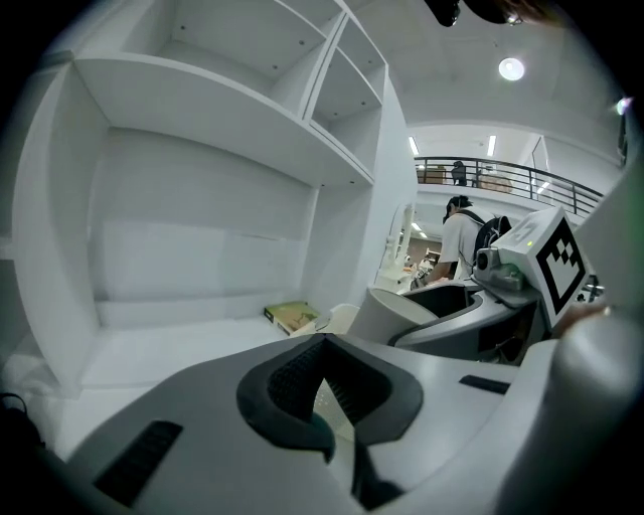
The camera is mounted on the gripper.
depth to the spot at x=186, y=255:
33 centimetres.
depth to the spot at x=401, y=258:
158 centimetres.
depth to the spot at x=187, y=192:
30 centimetres.
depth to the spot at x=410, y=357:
6 centimetres.
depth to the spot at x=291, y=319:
49 centimetres.
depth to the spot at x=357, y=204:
47 centimetres.
